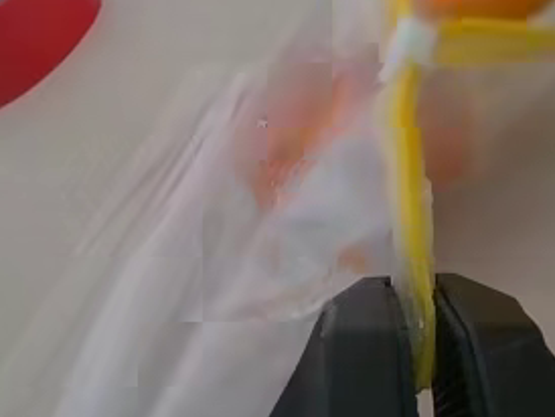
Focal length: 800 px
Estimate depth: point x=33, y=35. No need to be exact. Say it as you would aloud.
Four hundred fifty millimetres.

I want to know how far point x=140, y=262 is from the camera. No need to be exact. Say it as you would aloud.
Two hundred seventy-six millimetres.

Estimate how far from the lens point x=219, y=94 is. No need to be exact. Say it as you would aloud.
Three hundred twenty-seven millimetres.

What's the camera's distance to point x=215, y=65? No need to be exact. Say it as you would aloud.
Three hundred forty-six millimetres.

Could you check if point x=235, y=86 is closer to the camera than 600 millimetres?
Yes.

